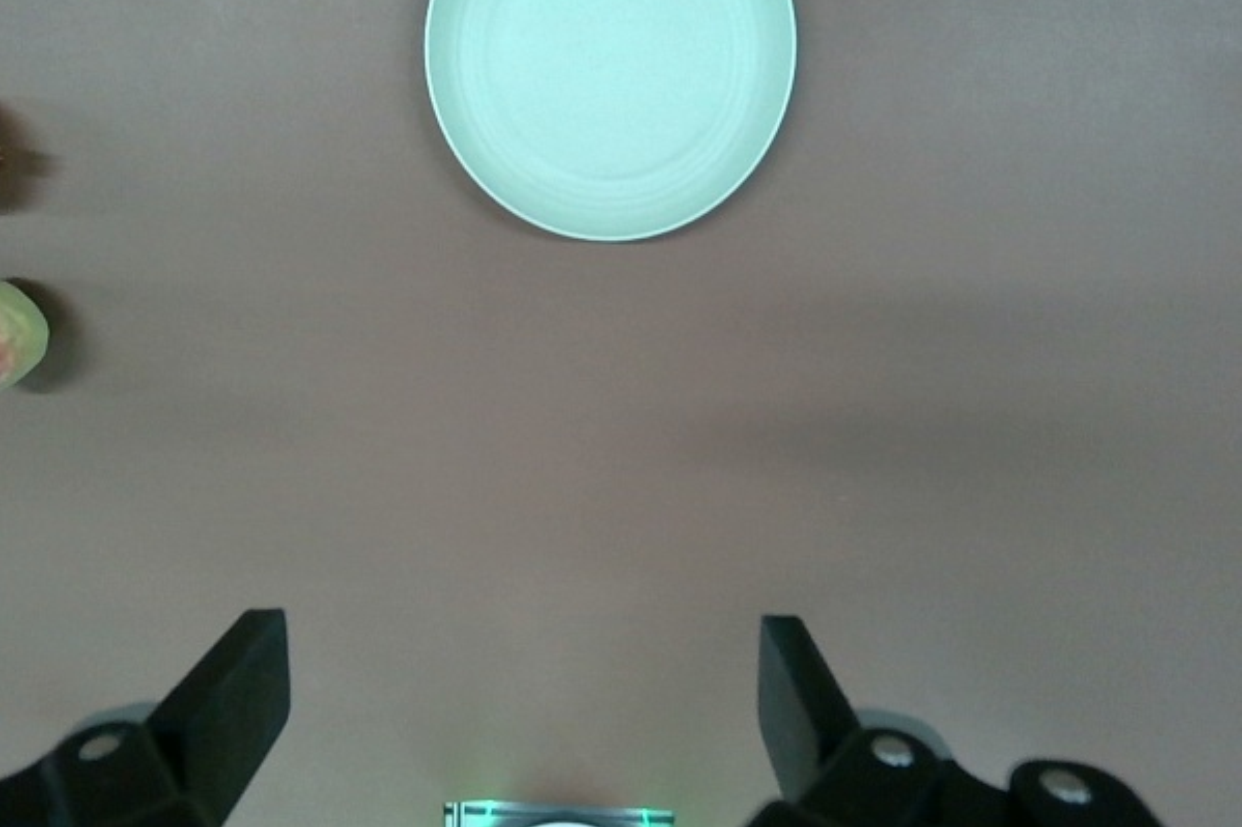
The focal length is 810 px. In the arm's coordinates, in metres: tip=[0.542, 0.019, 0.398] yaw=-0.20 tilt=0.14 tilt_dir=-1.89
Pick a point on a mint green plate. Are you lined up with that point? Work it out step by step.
Mint green plate: at (612, 15)
Where the gripper would land: (570, 282)
Error right in the picture ≈ 0.030 m
Error up in the picture ≈ 0.170 m
Picture right, in the arm's axes = (cos(yaw), sin(yaw)) = (cos(-0.20), sin(-0.20)) = (0.980, -0.199)
Picture up, in the arm's axes = (-sin(yaw), cos(yaw)) = (0.199, 0.980)
Move = error right * picture right + error up * picture up = 0.030 * (0.980, -0.199) + 0.170 * (0.199, 0.980) = (0.063, 0.161) m
Target = tip + move = (0.542, 0.019) + (0.063, 0.161) = (0.605, 0.180) m
Length of the move = sqrt(0.063^2 + 0.161^2) = 0.173 m
Lined up (within 0.02 m)? 0.173 >= 0.02, so no
